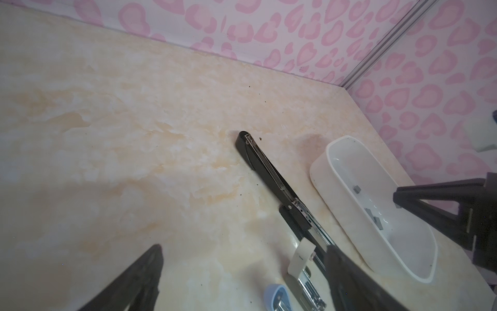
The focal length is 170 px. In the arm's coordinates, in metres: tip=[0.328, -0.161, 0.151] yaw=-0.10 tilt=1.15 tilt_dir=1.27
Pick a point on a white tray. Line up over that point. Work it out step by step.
White tray: pixel (347, 167)
Where the gripper would land: (189, 276)
Error right in the picture ~ 0.340 m
Error up in the picture ~ 0.211 m
Picture right, in the arm's axes = (cos(yaw), sin(yaw)) = (cos(-0.10), sin(-0.10)) = (0.995, -0.100)
Picture up, in the arm's axes = (-sin(yaw), cos(yaw)) = (0.100, 0.995)
Move = error right * picture right + error up * picture up = 0.340 * (0.995, -0.100) + 0.211 * (0.100, 0.995) = (0.359, 0.176) m
New position = tip + move = (0.328, -0.161) + (0.359, 0.176) = (0.687, 0.015) m
Length of the move = sqrt(0.359**2 + 0.176**2) = 0.400 m
Lined up to begin with (within 0.02 m)? 0.400 >= 0.02, so no
